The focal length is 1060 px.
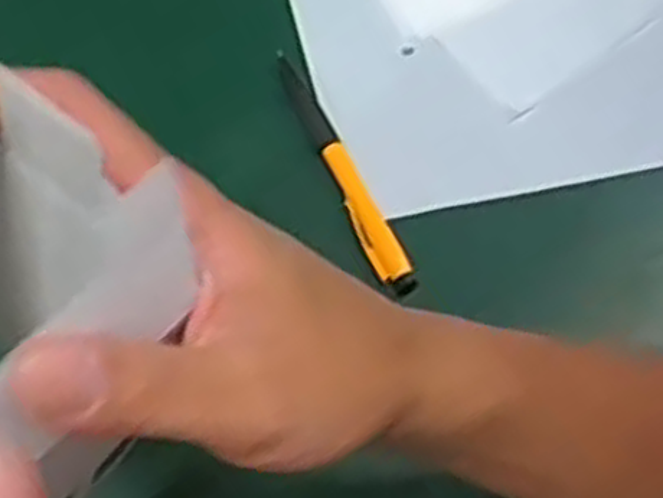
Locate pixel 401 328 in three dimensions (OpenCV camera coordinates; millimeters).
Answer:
(17, 20, 267)

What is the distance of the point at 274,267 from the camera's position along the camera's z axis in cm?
24.9

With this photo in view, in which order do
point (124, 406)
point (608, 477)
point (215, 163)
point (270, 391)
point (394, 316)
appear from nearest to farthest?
point (124, 406) < point (270, 391) < point (394, 316) < point (608, 477) < point (215, 163)

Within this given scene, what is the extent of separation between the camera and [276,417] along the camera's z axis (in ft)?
0.75

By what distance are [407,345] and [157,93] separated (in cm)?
25.8

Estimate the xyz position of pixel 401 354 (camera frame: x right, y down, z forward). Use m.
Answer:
(0.017, 0.026, 0.263)

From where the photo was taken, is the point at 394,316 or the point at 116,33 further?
the point at 116,33

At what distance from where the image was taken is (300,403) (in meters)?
0.24

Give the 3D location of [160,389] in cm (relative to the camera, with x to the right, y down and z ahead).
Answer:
(-3.4, 2.8, 21.3)

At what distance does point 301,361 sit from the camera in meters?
0.24

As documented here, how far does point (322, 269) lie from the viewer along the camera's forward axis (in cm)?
26.3

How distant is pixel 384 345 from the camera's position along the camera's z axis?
0.26 m

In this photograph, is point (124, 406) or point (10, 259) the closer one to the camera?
point (124, 406)

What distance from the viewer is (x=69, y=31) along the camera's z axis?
493 mm

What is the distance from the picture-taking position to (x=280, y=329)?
240 millimetres

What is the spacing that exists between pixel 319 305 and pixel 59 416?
0.247ft

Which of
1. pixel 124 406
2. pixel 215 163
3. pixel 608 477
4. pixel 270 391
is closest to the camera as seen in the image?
pixel 124 406

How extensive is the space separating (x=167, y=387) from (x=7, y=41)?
33.1cm

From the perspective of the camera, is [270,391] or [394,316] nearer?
[270,391]

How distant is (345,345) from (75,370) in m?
0.07

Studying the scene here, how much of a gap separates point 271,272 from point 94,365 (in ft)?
0.19

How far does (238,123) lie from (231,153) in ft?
0.05

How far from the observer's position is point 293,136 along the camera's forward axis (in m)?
0.47
